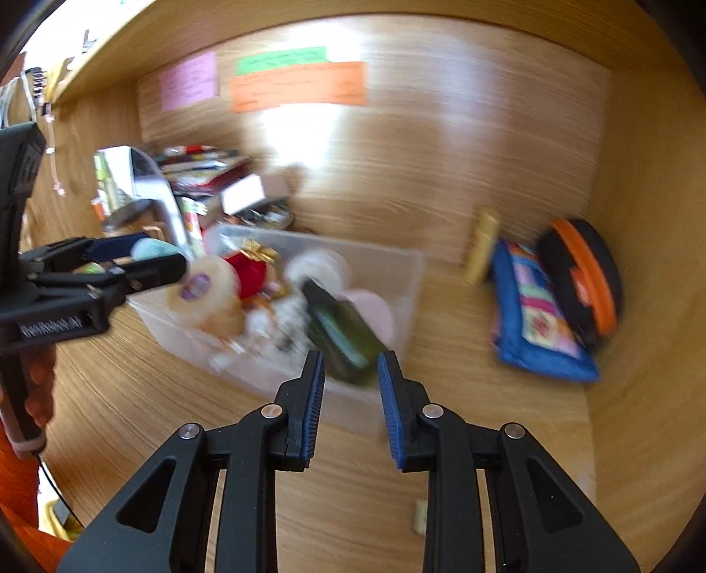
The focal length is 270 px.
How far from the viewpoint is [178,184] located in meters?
0.272

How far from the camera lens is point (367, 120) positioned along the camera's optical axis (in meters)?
0.267

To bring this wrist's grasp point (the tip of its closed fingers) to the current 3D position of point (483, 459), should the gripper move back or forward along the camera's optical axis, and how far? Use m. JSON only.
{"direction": "back", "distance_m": 0.069}

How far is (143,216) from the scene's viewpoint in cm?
26.8

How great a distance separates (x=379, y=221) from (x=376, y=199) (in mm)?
30

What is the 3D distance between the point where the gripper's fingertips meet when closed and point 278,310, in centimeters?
8.2

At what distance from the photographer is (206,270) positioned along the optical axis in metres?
0.187

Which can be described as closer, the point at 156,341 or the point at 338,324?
the point at 338,324

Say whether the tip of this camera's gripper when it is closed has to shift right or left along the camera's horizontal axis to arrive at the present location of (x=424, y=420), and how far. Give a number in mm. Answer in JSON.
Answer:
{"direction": "right", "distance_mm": 21}

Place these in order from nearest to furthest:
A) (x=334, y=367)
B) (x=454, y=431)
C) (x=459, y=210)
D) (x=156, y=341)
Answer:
(x=454, y=431) < (x=334, y=367) < (x=156, y=341) < (x=459, y=210)

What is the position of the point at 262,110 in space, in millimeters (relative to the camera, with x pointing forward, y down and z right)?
(286, -240, -114)

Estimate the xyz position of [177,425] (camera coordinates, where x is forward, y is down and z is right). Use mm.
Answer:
(173, 109, -141)

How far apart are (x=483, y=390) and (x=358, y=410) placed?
0.126 meters

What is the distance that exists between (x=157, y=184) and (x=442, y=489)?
1.268 ft

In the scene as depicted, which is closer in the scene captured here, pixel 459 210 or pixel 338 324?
pixel 338 324

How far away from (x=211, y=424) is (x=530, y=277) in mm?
314

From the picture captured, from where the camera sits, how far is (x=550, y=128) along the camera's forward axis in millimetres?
200

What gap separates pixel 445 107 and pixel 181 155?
0.360 metres

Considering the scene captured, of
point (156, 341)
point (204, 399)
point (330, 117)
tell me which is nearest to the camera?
point (204, 399)

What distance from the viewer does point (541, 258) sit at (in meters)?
0.247

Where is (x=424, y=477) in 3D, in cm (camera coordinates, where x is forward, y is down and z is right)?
(15.3, 12.7, 5.2)

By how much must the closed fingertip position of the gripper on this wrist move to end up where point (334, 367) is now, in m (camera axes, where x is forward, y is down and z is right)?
(0.021, 0.005, -0.010)

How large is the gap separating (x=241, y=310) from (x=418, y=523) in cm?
20.1

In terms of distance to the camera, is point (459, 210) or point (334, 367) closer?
point (334, 367)

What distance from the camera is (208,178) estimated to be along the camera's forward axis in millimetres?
273

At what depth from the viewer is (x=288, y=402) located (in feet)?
0.269

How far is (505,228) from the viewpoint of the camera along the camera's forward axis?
29.5 centimetres
